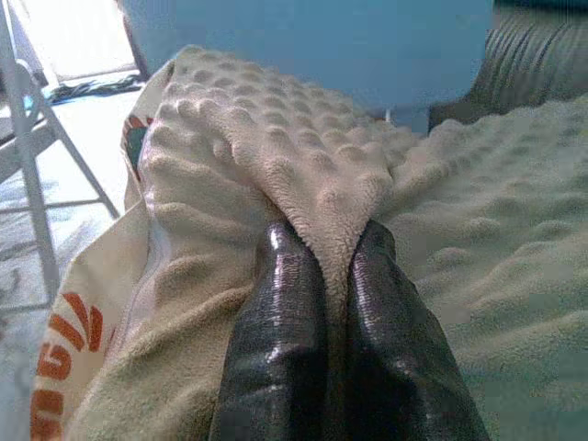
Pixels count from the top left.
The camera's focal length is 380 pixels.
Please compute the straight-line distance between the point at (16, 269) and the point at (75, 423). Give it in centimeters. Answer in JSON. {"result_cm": 109.0}
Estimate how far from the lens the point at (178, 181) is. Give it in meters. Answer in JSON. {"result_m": 0.118}
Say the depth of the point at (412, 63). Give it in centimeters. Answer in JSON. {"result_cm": 37.1}
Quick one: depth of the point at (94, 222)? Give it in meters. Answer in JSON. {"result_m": 1.049}
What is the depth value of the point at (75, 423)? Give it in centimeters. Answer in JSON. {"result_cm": 6.6}
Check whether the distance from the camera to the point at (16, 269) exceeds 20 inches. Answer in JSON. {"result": true}
